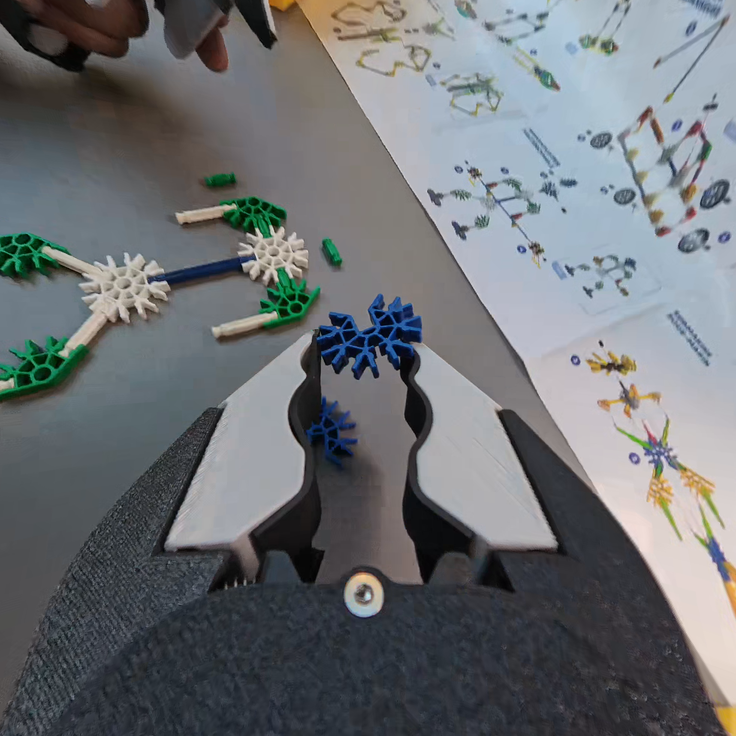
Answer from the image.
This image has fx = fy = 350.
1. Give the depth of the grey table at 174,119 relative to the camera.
approximately 0.225 meters
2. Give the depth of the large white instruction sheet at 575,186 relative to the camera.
approximately 0.272 meters
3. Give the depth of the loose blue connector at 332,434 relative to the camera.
approximately 0.167 meters
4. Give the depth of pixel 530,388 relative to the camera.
approximately 0.198 meters
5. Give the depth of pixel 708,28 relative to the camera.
approximately 0.233 meters
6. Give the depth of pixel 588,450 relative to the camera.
approximately 0.189 meters
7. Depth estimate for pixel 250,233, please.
approximately 0.203 meters
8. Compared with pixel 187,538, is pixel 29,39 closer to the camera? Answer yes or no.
no
